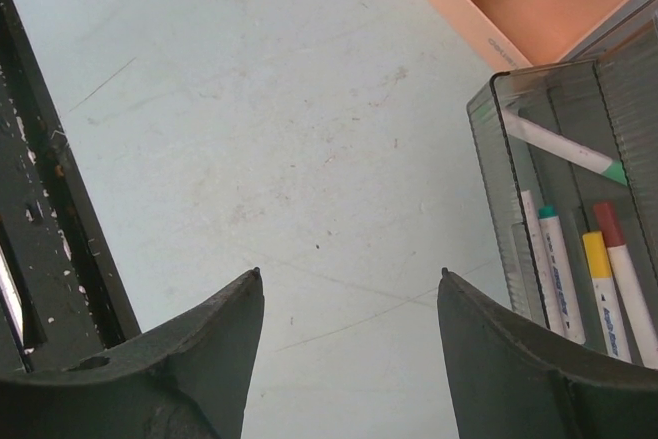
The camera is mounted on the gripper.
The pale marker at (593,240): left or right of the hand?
right
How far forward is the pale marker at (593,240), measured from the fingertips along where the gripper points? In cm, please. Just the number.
9.1
